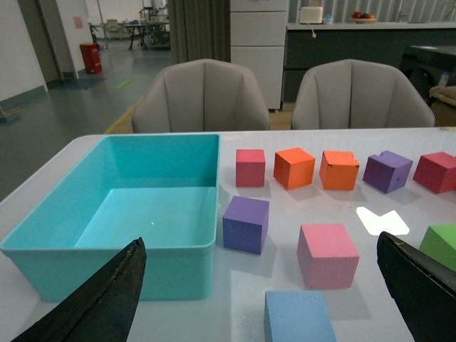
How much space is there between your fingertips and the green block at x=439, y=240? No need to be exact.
Approximately 386 mm
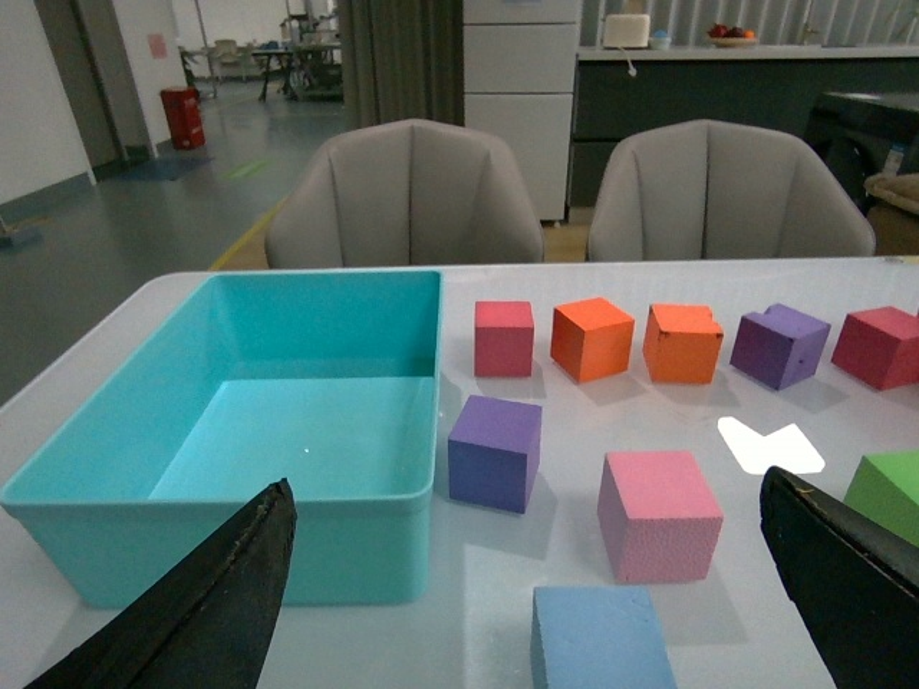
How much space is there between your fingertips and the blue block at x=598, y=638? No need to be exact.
Approximately 217 mm
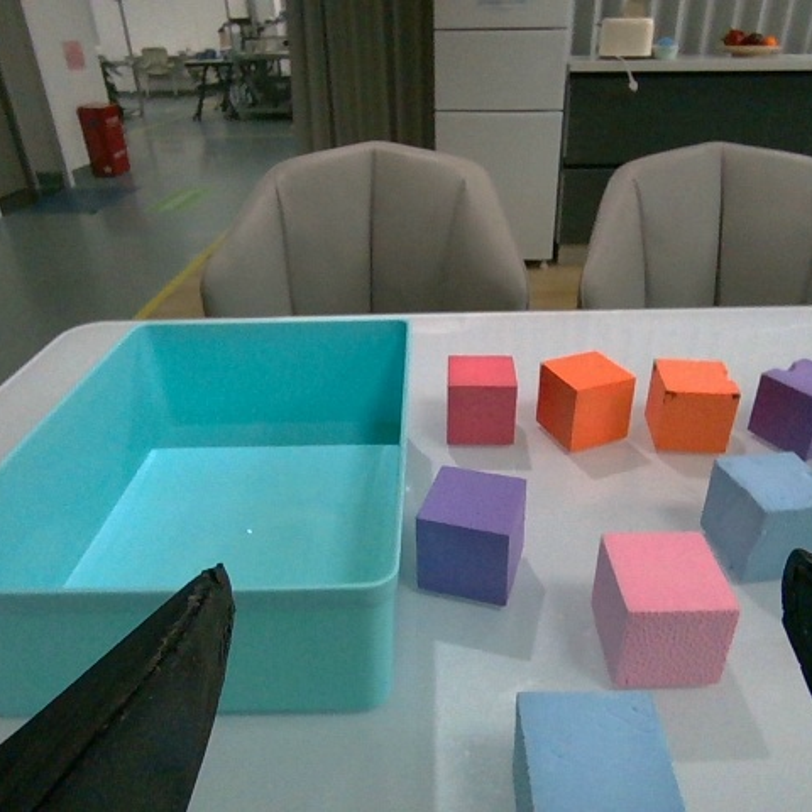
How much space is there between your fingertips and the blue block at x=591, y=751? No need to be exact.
Approximately 218 mm
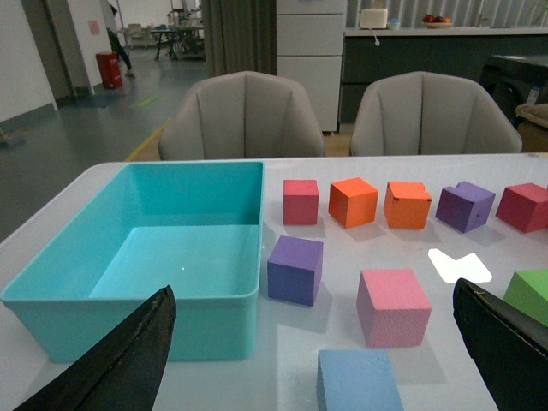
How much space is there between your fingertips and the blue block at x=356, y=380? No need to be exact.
Approximately 217 mm
